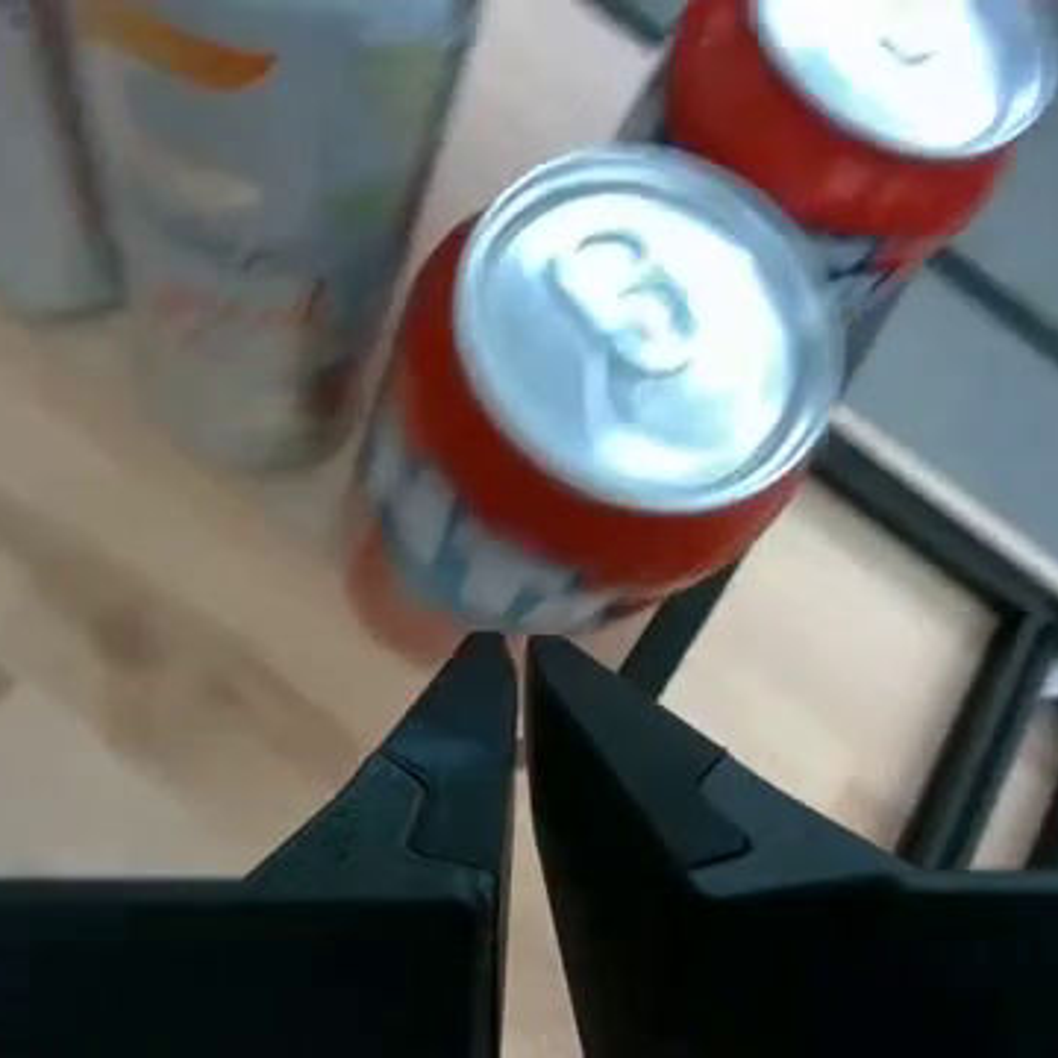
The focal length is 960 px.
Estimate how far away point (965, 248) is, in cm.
161.5
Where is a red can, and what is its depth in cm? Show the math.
Pixel: (612, 392)
Edge pixels: (394, 357), (797, 474)
Apparent size = sqrt((797 - 394)**2 + (474 - 357)**2) = 420 px
Physical size ~ 6.0 cm
Distance from the camera = focal length * physical size / apparent size = 960 * 6.0 / 420 = 13.7 cm
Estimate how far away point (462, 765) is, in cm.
7.3
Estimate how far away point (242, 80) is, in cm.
11.2
